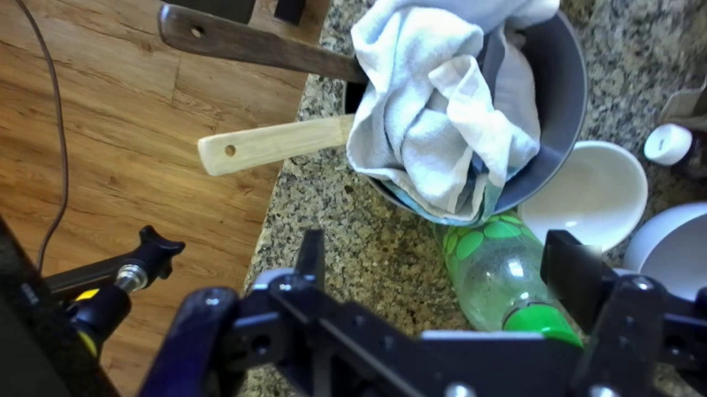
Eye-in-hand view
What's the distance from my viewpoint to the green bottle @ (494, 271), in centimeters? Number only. 30.1
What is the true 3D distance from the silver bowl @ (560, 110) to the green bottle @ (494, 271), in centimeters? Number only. 15.5
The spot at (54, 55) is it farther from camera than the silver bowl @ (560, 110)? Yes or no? Yes.
